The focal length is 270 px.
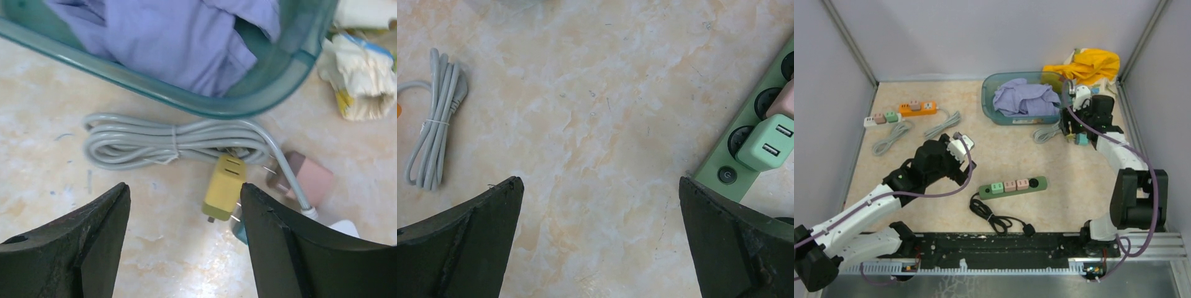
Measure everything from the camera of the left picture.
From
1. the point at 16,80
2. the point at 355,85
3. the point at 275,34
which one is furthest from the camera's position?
the point at 16,80

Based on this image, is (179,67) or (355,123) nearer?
(179,67)

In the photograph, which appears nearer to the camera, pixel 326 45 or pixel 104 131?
pixel 104 131

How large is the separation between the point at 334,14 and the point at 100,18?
0.722 ft

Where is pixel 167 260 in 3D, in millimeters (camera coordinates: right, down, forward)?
(-31, 109, 261)

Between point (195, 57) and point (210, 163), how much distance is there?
0.099 metres

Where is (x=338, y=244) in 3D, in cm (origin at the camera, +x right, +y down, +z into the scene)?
(3.4, 2.3, 6.5)

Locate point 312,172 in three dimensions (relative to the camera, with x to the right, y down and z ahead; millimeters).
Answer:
(105, 22, 248)

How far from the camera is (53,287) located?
0.064 meters

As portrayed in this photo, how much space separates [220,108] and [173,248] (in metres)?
0.149

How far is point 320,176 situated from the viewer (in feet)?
0.815

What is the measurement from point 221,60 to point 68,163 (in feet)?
0.601

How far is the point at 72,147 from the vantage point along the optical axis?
273 millimetres

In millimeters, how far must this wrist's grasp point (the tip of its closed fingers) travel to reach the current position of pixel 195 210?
126

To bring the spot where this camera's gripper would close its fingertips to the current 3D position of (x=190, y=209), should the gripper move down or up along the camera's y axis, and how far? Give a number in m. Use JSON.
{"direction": "down", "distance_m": 0.038}

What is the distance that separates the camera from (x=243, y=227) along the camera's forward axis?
250mm

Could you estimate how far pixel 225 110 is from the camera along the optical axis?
0.644 feet

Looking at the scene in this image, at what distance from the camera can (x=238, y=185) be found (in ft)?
0.730

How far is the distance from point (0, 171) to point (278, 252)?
29.1cm

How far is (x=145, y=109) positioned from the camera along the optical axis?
281 millimetres

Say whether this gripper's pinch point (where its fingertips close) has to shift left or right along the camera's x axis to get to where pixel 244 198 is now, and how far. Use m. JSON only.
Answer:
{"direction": "right", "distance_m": 0.030}

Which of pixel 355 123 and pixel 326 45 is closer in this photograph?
pixel 326 45

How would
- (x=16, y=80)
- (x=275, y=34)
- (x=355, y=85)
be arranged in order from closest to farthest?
(x=355, y=85)
(x=275, y=34)
(x=16, y=80)

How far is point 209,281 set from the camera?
0.259 metres

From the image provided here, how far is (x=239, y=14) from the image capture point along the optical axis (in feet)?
0.792

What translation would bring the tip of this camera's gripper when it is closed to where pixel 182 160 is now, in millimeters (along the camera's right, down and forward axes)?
(-10, -10, 126)

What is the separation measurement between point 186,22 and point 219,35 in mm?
32
